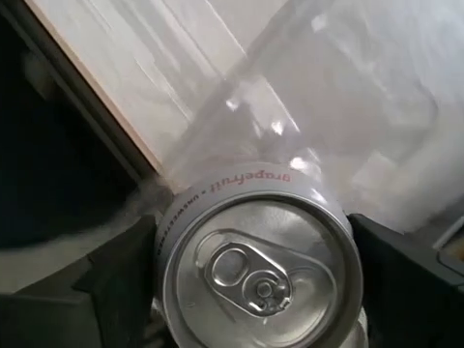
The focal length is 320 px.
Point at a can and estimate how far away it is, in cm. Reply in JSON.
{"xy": [260, 272], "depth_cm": 8.6}
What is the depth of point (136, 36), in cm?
27.2
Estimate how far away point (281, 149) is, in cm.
28.7
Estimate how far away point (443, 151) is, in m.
0.281
